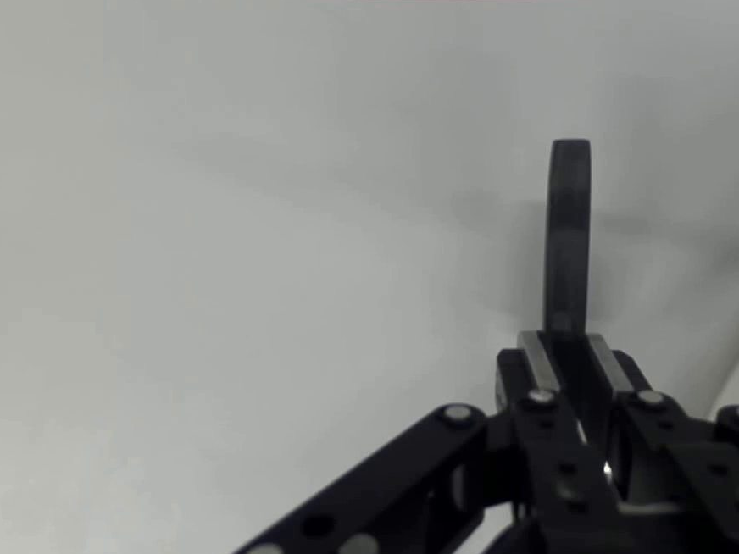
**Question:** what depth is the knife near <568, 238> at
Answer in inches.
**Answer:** approx. 6.3in

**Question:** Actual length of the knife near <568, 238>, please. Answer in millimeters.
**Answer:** approx. 53mm

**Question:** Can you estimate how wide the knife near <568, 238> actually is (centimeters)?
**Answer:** approx. 1.2cm

